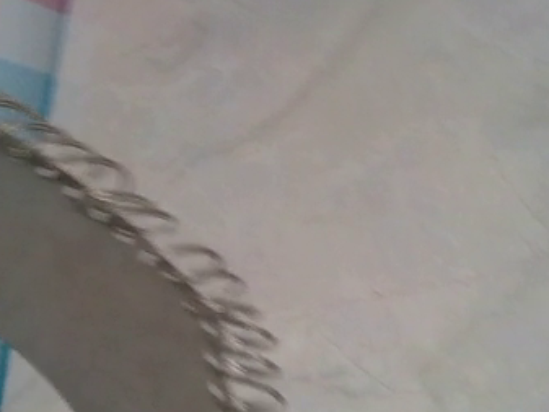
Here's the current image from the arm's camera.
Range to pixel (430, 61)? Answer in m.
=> Maybe 0.357 meters.
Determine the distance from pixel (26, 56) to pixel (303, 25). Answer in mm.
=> Roughly 519 millimeters.
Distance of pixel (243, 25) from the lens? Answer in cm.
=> About 49.9 centimeters.
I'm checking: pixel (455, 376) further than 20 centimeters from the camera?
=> yes
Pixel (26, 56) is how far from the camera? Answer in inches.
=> Approximately 32.5 inches.
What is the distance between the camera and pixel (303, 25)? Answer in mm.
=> Pixel (303, 25) sits about 444 millimeters away.
